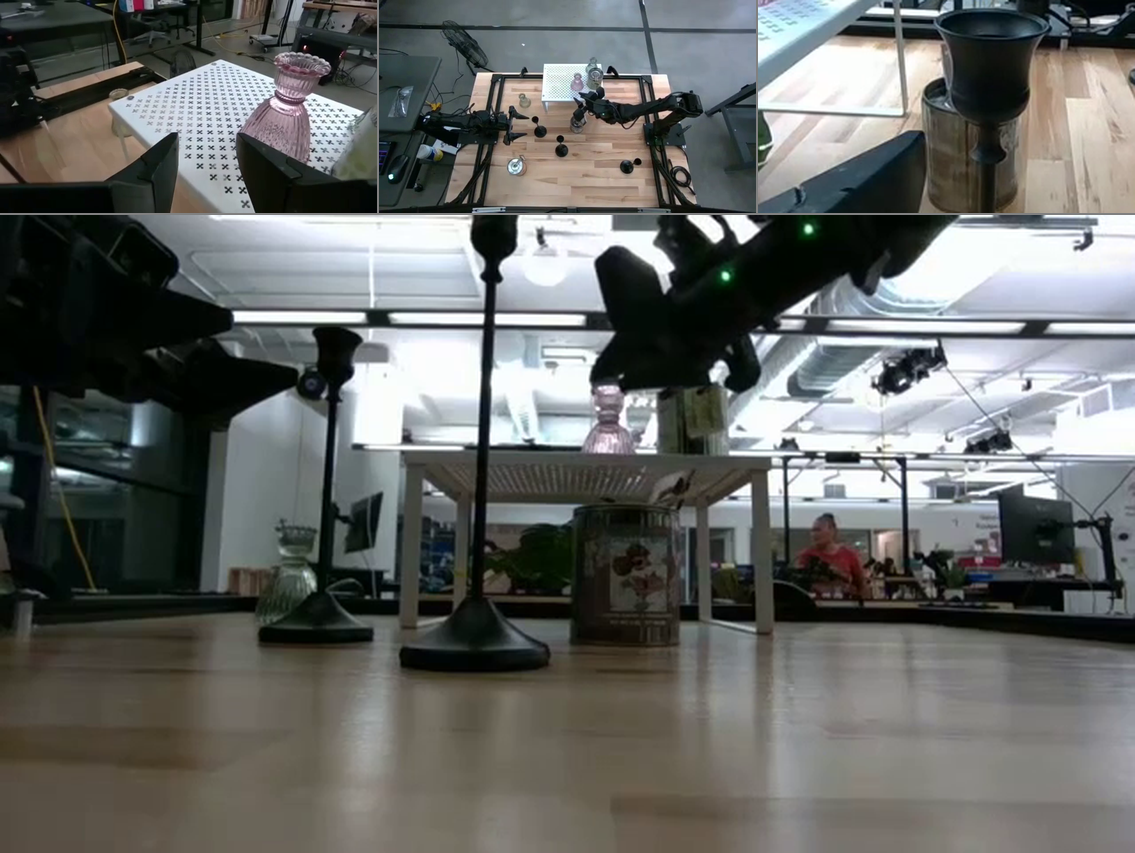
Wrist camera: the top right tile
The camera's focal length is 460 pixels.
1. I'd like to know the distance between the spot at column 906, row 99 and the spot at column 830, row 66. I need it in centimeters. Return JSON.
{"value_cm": 18.7}
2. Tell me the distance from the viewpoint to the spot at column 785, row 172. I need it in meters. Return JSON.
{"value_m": 0.439}
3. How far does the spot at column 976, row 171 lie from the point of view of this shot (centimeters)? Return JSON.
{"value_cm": 35.3}
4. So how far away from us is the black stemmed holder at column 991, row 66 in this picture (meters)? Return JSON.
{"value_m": 0.124}
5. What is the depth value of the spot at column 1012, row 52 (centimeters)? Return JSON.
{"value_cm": 12.3}
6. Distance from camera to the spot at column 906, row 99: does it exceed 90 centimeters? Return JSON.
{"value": false}
